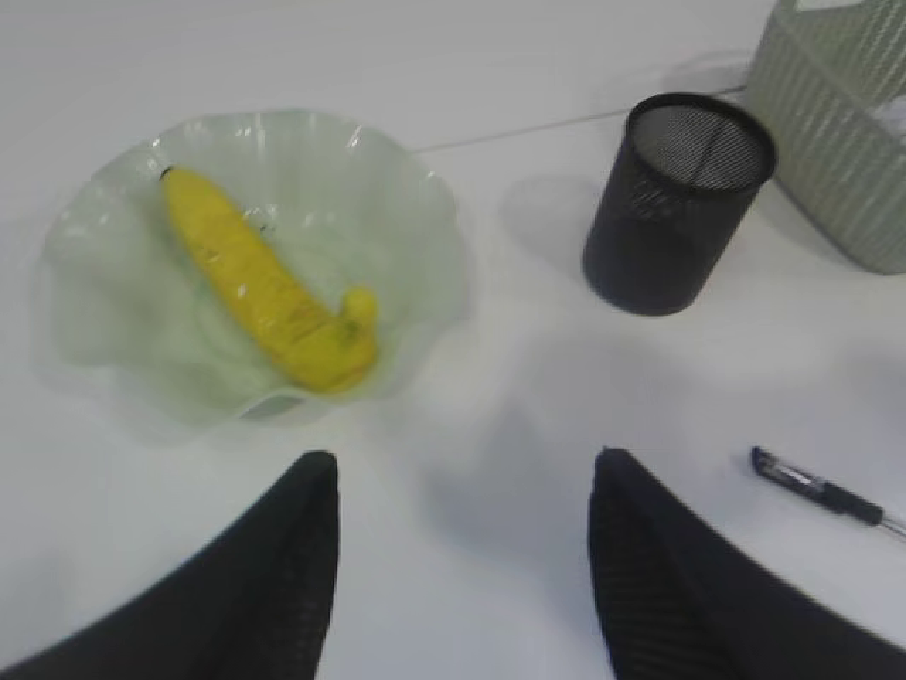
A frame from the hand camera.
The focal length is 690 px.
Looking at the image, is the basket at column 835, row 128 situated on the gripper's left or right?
Right, I think.
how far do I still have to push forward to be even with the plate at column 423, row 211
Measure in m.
Roughly 0.311 m.
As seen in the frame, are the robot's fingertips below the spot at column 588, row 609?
No.
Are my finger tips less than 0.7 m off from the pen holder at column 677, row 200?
Yes
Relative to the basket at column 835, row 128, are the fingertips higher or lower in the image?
In the image, the fingertips appear lower than the basket at column 835, row 128.
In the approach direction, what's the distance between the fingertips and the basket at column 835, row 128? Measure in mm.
About 357 mm.
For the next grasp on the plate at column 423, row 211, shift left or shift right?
Left, no doubt.
